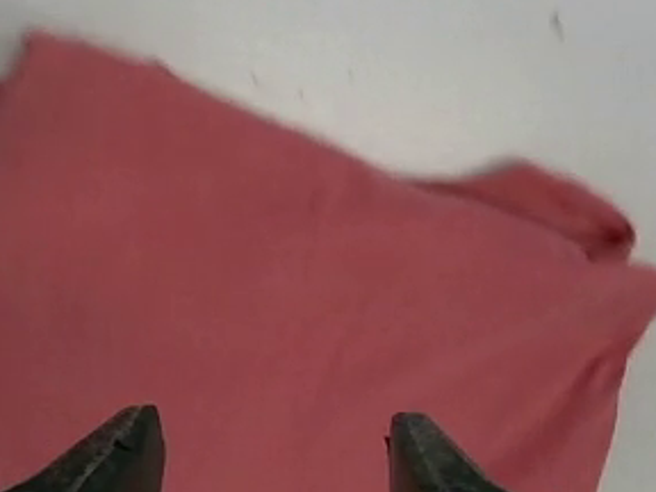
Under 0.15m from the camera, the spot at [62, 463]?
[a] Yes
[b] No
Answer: a
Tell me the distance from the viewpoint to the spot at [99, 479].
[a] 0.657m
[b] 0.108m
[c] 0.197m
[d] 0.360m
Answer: b
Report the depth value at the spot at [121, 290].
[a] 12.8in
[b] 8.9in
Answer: a
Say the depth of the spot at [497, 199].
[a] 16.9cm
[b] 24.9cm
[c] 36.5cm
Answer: c
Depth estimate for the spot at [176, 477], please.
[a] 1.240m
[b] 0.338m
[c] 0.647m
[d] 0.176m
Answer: b
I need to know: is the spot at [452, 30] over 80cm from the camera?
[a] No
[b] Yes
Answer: a
